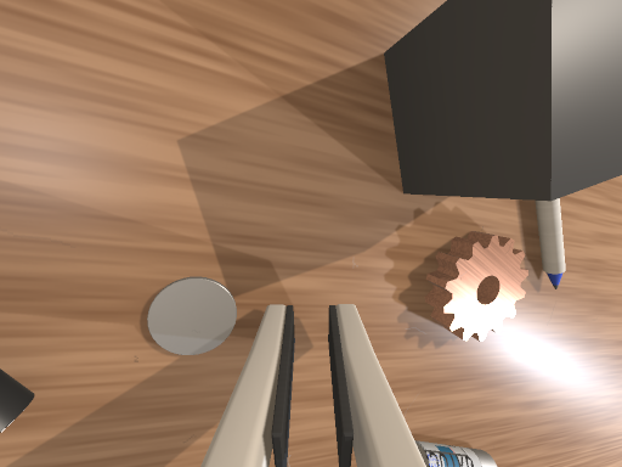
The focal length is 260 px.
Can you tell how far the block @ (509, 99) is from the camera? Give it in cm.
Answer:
5.7 centimetres.
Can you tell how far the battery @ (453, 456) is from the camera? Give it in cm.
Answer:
12.2 centimetres.
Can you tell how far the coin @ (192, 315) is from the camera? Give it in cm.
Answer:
8.2 centimetres.
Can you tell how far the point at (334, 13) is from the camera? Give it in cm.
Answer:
8.1 centimetres.
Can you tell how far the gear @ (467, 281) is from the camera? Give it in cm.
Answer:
10.4 centimetres.
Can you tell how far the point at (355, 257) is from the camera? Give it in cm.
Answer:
9.9 centimetres.
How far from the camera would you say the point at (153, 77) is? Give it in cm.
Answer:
I'd estimate 7.0 centimetres.
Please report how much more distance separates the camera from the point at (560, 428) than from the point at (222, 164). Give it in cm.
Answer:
The point at (560, 428) is farther by 8.8 centimetres.
